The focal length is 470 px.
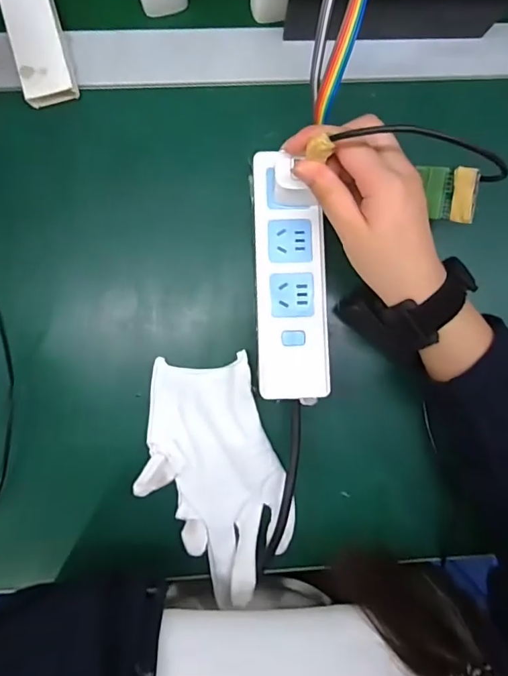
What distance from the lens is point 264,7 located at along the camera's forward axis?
0.37 metres

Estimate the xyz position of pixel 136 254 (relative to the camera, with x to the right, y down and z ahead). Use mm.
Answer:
(-98, -73, 393)

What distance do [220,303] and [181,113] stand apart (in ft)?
0.54

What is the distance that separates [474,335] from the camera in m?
0.32

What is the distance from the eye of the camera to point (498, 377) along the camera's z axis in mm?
351

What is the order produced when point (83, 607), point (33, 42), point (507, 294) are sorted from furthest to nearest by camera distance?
point (507, 294)
point (33, 42)
point (83, 607)

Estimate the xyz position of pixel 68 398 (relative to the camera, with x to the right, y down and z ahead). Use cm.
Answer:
(-14.8, 4.4, 39.2)

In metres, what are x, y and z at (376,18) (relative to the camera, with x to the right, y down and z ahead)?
(0.116, -0.303, 0.408)

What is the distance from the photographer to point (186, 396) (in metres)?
0.39

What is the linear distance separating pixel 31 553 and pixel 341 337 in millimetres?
296

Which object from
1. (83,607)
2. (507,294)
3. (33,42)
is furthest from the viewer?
(507,294)

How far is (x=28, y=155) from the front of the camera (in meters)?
0.39

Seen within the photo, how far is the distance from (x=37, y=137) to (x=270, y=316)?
24.9 cm

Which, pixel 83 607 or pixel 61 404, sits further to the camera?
pixel 61 404

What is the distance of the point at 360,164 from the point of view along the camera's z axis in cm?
28.0

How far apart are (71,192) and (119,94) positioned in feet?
0.31

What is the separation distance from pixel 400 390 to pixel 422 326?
10.0 centimetres

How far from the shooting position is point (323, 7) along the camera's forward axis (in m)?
0.29

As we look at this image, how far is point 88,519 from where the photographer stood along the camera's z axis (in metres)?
0.39

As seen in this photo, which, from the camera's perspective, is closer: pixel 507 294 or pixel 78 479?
pixel 78 479

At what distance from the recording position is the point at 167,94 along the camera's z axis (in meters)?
0.38

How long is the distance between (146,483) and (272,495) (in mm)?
98

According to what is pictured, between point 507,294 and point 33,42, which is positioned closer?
point 33,42
